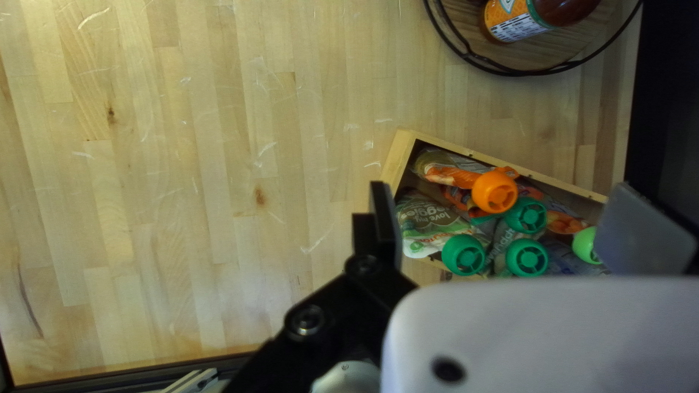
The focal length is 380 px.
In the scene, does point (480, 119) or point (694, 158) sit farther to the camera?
point (694, 158)

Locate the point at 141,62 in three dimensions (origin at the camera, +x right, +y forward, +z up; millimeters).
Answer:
(-205, 389, 131)

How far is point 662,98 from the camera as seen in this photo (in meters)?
0.591

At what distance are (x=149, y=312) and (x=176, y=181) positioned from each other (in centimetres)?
16.2

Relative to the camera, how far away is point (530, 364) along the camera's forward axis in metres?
0.069

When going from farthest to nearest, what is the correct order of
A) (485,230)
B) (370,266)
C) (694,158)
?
(694,158)
(485,230)
(370,266)

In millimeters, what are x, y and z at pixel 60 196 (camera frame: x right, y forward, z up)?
(-300, 407, -6)

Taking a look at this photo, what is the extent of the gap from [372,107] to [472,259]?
21.1 cm

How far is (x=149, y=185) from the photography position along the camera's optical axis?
0.417 m

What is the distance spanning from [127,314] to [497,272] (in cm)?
41.0

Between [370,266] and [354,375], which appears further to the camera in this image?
[354,375]

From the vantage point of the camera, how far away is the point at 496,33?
0.377 meters

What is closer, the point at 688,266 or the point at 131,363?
the point at 688,266

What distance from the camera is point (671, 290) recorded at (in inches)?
3.36

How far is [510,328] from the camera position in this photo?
0.255 feet

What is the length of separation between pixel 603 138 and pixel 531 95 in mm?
116

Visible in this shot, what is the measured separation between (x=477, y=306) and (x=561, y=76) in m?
0.463

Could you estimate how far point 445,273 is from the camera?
0.486 metres

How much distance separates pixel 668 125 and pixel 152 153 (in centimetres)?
72.9

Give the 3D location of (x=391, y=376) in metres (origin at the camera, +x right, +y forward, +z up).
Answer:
(0.010, 0.076, -0.037)

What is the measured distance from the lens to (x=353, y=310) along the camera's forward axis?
109mm

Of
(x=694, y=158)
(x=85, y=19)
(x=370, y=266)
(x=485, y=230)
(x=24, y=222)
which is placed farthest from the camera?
(x=694, y=158)

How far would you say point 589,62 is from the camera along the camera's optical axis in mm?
454
